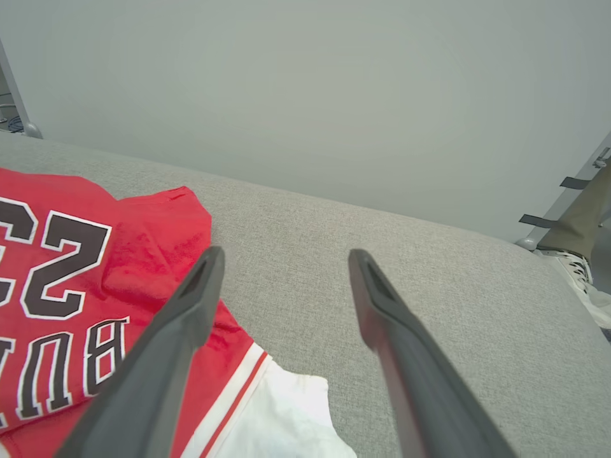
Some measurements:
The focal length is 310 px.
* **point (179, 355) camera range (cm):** 6.7
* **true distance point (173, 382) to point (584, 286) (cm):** 83.7
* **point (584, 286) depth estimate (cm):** 65.8
